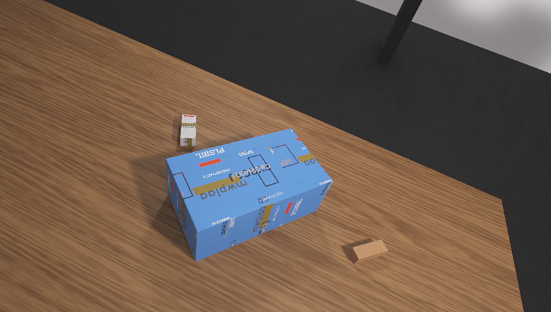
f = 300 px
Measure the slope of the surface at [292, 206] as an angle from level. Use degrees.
About 90°.

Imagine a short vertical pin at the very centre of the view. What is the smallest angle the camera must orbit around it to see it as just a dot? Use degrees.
About 45°.

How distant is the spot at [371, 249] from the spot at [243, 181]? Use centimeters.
About 23 cm.

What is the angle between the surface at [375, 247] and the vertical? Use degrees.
About 90°.

